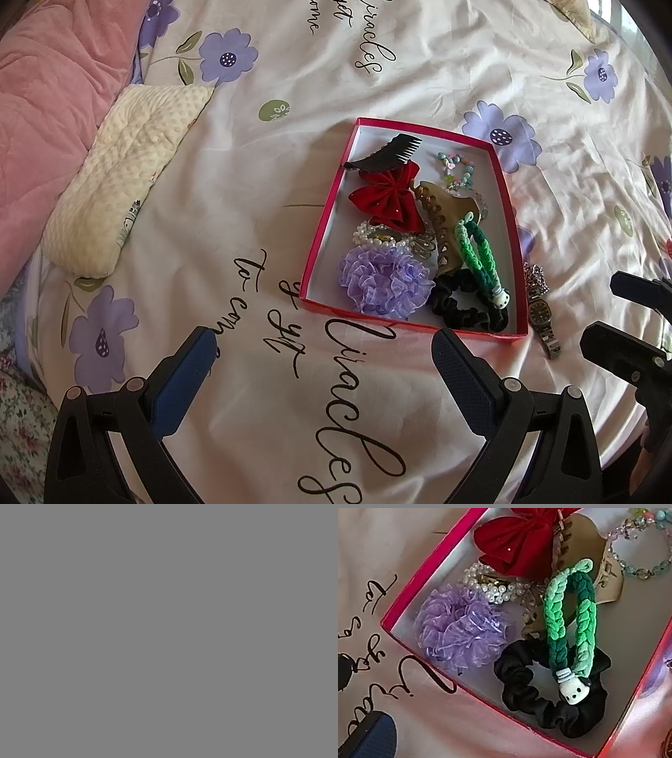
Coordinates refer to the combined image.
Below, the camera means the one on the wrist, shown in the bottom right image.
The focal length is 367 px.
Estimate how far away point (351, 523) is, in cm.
44.0
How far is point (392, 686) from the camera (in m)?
0.268
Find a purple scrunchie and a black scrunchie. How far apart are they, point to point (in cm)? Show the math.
Purple scrunchie: at (463, 633), depth ≈ 25.7 cm
Black scrunchie: at (533, 696), depth ≈ 22.4 cm
Gap across the image ≈ 6.3 cm
Depth gap = 25.7 − 22.4 = 3.3 cm
Straight-line distance = √(gap across the image² + depth gap²) = √(6.3² + 3.3²) = 7.1 cm
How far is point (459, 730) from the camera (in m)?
0.238
